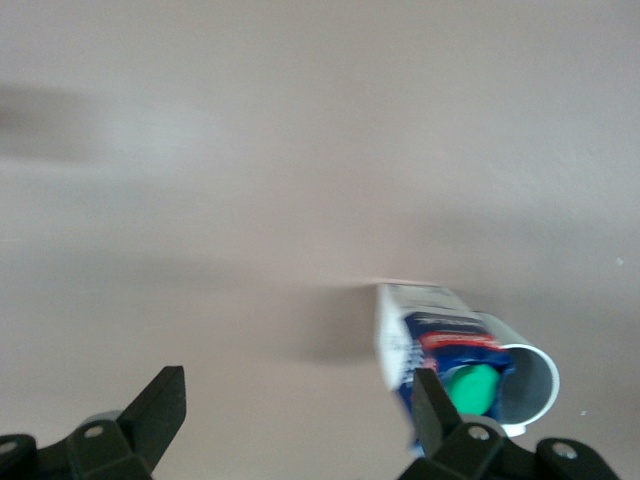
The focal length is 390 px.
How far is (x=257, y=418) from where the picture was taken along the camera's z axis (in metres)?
0.466

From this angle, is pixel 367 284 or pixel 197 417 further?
pixel 197 417

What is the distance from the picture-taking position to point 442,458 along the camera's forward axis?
91 millimetres

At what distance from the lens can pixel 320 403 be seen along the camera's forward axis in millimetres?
461

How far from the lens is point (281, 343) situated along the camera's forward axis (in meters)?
0.449

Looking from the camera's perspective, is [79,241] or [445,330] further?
[79,241]

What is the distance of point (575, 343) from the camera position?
1.444 feet

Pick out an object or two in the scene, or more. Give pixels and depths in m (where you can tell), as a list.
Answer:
- cup (529, 384)
- milk (440, 350): 0.267 m

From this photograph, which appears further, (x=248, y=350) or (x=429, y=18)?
(x=248, y=350)

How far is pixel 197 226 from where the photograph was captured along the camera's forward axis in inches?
16.87

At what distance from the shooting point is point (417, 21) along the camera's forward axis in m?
0.388

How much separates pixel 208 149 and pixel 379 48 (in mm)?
206

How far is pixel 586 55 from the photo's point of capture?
389mm

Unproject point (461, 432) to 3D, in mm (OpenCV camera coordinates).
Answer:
(38, 51, 105)

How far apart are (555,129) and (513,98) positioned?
56 millimetres

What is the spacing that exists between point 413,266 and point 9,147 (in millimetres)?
461

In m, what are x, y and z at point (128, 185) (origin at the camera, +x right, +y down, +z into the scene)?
(-0.214, -0.065, 0.423)

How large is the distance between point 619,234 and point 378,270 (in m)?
0.265
